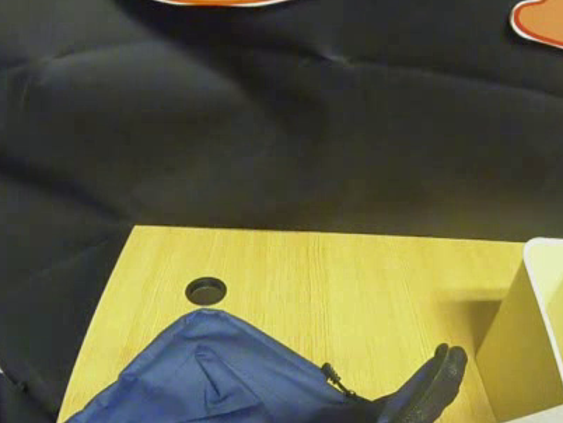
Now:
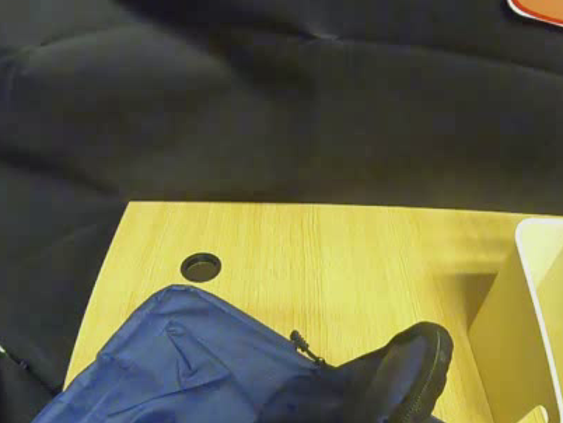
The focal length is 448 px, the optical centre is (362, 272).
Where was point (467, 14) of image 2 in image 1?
[472, 37]
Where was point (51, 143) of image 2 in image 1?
[60, 160]
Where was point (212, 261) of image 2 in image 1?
[217, 285]
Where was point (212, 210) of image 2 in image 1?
[218, 236]
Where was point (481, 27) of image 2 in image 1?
[486, 50]
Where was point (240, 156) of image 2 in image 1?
[249, 179]
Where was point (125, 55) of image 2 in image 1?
[140, 73]
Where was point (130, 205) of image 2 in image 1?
[135, 229]
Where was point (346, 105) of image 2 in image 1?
[355, 129]
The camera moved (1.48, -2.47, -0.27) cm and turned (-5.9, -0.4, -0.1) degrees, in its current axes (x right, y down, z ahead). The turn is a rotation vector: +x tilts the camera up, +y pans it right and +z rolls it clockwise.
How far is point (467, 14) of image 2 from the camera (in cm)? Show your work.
In image 1: (472, 37)
Lens distortion: too large to triangulate
Depth by eye ~ 39.6 cm
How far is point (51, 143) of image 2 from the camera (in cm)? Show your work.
In image 1: (60, 160)
Lens distortion: too large to triangulate
Depth by eye ~ 47.4 cm
